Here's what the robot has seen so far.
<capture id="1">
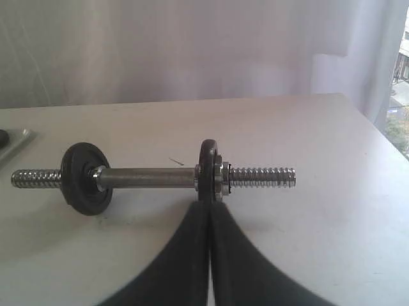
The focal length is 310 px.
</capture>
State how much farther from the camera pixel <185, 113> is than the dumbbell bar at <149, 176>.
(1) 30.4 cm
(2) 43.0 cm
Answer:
1
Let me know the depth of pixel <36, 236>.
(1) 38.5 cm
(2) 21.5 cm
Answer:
1
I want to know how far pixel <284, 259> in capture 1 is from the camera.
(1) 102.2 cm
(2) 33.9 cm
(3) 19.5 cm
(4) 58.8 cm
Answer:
2
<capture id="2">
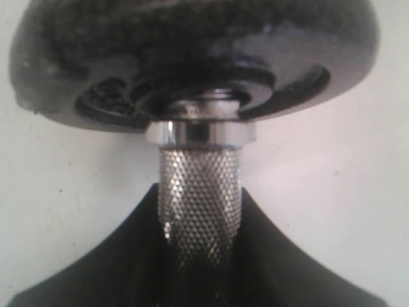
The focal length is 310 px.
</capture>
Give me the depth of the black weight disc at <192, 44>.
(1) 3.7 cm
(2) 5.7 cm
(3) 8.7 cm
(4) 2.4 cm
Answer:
2
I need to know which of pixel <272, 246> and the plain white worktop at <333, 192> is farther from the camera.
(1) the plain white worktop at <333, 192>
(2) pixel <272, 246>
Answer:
1
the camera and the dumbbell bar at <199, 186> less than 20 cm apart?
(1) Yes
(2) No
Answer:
1
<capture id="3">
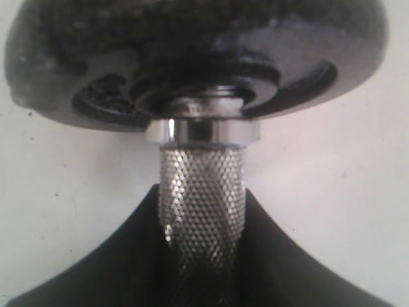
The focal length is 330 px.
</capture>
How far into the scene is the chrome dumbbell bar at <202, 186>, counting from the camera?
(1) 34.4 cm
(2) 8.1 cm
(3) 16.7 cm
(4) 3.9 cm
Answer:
2
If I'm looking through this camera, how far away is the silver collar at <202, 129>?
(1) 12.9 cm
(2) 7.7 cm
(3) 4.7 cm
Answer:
2
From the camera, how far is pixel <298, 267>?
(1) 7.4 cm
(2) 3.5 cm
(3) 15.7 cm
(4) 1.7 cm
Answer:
1
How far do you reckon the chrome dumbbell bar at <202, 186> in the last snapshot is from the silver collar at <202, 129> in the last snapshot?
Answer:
1.4 cm.
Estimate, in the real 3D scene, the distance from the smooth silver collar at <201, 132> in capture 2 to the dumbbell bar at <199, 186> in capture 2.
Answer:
1.4 cm.
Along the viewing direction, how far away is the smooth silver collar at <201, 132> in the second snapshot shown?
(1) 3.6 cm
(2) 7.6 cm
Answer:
2
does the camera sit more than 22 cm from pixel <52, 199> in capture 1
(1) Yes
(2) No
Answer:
1
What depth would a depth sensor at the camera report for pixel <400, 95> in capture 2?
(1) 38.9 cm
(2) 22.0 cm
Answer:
2
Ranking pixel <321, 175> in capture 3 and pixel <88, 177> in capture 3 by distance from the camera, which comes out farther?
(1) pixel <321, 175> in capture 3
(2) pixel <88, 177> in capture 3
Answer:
1
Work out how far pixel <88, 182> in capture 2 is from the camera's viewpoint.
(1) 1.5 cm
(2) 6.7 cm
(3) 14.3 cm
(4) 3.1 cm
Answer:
3
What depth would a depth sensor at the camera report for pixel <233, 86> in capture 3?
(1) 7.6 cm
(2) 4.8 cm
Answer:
1
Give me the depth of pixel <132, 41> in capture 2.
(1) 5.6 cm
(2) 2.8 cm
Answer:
1
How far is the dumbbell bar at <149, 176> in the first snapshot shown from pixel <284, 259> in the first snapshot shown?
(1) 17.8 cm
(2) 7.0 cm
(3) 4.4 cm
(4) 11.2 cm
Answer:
1
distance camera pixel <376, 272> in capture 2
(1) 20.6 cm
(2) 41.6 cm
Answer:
1
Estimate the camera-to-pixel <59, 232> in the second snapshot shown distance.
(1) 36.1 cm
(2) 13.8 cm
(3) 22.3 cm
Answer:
2
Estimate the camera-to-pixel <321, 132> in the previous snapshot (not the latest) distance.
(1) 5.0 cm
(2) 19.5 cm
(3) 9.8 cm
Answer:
2
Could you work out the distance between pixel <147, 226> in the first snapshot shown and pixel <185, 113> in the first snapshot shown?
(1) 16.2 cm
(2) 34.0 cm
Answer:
2
